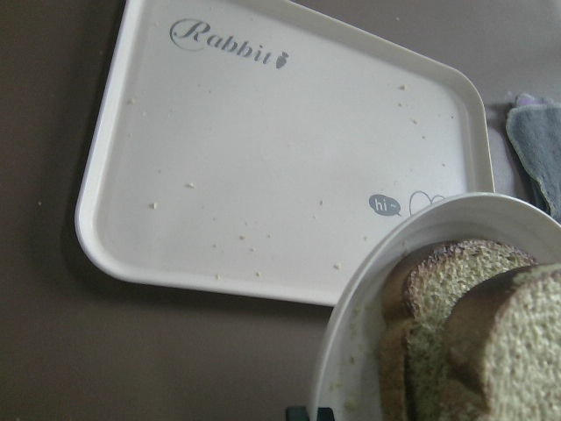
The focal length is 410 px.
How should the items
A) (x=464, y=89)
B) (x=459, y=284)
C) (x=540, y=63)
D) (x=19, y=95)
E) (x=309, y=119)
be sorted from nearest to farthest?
(x=459, y=284) < (x=19, y=95) < (x=309, y=119) < (x=464, y=89) < (x=540, y=63)

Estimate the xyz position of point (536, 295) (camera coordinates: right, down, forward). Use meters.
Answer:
(0.090, 0.029, 0.142)

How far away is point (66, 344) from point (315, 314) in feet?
0.465

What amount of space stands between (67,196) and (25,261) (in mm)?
40

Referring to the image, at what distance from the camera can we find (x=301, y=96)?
1.005 feet

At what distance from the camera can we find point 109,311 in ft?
0.710

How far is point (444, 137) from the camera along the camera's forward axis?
354 mm

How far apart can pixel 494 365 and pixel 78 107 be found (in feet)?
0.806

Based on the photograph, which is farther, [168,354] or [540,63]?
[540,63]

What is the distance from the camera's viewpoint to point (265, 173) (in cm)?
27.5

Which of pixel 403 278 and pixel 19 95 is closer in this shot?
pixel 403 278

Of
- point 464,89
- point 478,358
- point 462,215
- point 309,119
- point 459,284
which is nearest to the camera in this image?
point 478,358

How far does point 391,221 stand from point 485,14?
0.293 metres

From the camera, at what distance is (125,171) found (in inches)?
9.44

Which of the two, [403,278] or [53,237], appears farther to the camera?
[53,237]

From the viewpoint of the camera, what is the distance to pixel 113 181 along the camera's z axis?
0.235 meters

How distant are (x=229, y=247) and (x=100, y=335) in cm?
8.4

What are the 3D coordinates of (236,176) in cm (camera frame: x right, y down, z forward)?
(-2.9, -2.4, 26.6)

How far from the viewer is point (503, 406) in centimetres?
13.0

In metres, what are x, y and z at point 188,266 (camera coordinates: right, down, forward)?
(-0.054, 0.031, 0.237)

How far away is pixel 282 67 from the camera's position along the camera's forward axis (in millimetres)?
307

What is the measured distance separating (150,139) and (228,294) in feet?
0.347

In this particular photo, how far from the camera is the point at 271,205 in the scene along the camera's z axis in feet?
0.886
